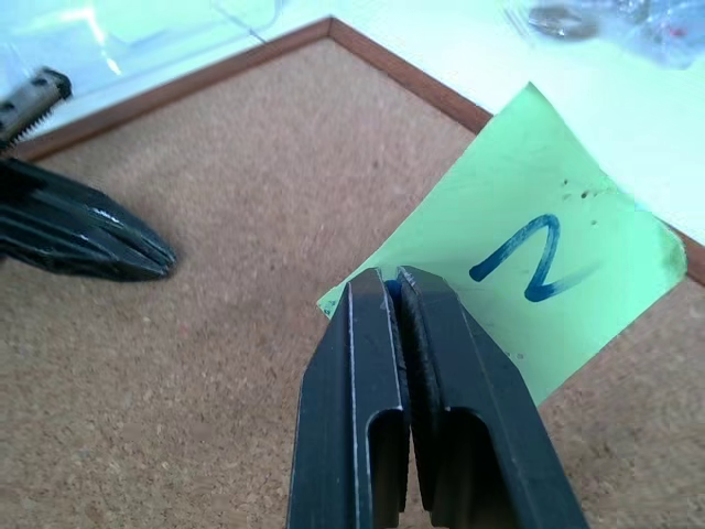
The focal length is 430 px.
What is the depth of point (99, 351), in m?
0.161
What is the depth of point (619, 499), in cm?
12.6
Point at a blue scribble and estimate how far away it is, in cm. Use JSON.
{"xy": [537, 291], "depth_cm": 10.3}
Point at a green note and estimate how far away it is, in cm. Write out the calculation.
Position in the image: (552, 256)
Edge pixels: (441, 180), (602, 347)
Span in the image = sqrt((602 - 441)^2 + (347 - 180)^2) = 232 px
True span ≈ 5.4 cm
Distance = focal length * true span / span in the image = 430 * 5.4 / 232 = 10.0 cm
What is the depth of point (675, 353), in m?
0.153
